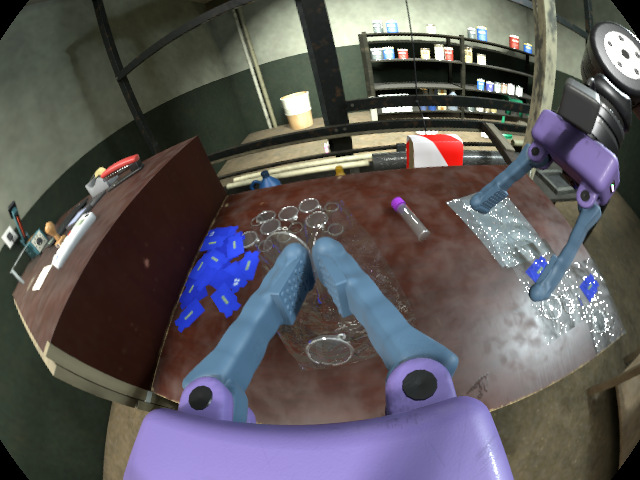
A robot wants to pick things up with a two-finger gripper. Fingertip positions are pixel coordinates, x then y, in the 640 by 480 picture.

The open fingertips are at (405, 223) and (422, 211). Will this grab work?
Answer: No

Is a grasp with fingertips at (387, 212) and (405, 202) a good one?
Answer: Yes

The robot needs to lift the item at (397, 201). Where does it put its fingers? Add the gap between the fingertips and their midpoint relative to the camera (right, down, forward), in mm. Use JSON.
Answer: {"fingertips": [[390, 215], [408, 204]], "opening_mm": 51, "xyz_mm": [160, -60, 433]}

